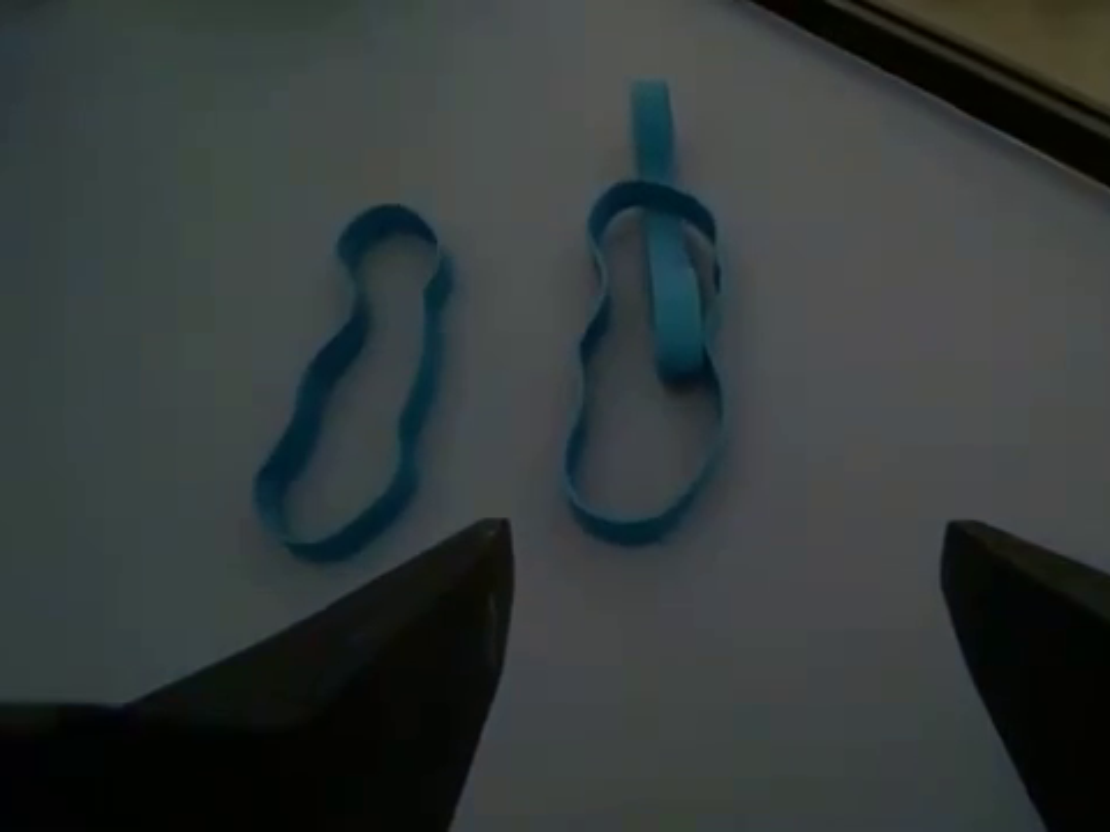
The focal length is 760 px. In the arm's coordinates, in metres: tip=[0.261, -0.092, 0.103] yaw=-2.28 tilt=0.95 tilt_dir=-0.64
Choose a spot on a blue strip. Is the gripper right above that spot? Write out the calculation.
Blue strip: pixel (389, 220)
Where the gripper would land: (743, 722)
Gap right in the image ≈ -0.137 m
Gap up in the image ≈ 0.199 m
Image right, in the arm's axes = (cos(yaw), sin(yaw)) = (cos(-2.28), sin(-2.28)) = (-0.651, -0.759)
Image up, in the arm's axes = (-sin(yaw), cos(yaw)) = (0.759, -0.651)
Move = gap right * image right + gap up * image up = -0.137 * (-0.651, -0.759) + 0.199 * (0.759, -0.651) = (0.240, -0.026) m
Goal = tip + move = (0.261, -0.092) + (0.240, -0.026) = (0.501, -0.118) m
Length of the move = sqrt(0.240^2 + (-0.026)^2) = 0.241 m
Lined up (within 0.02 m)? 0.241 >= 0.02, so no
